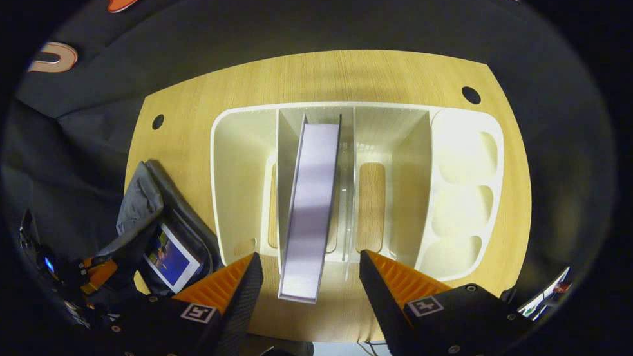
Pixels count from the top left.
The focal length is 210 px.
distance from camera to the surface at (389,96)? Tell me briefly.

The surface at (389,96) sits about 0.354 meters away.

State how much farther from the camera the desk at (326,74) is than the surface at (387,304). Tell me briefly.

I'd say 0.297 meters.

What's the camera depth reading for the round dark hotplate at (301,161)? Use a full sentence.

The camera can't see the round dark hotplate from here.

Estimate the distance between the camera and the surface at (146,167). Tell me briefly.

I'd say 0.386 meters.

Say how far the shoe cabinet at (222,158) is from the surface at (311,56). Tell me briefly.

No shoe cabinet in view, so I can't say.

